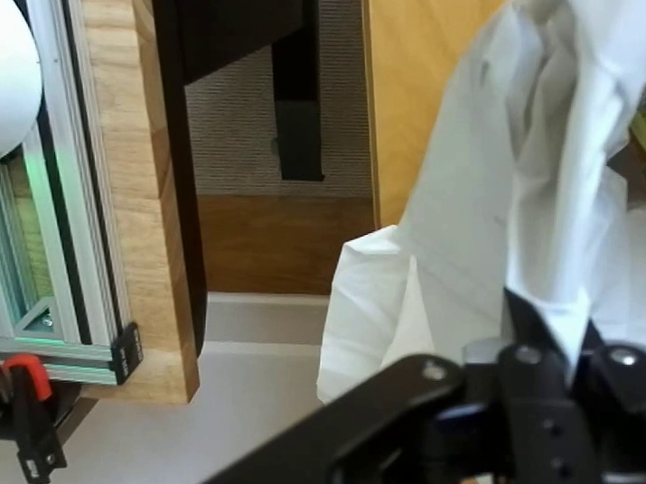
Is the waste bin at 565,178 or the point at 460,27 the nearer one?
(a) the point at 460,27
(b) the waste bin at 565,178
b
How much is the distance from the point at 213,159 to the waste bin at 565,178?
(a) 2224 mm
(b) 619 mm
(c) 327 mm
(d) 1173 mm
d
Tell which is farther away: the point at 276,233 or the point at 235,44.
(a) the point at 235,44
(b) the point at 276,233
b
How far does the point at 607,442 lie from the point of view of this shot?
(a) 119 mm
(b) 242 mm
a
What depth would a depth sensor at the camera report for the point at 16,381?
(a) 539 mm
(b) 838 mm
a
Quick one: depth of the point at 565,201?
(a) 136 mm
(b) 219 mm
a
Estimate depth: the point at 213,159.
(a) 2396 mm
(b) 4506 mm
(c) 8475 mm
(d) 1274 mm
d
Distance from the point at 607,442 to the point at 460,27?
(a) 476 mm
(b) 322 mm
b
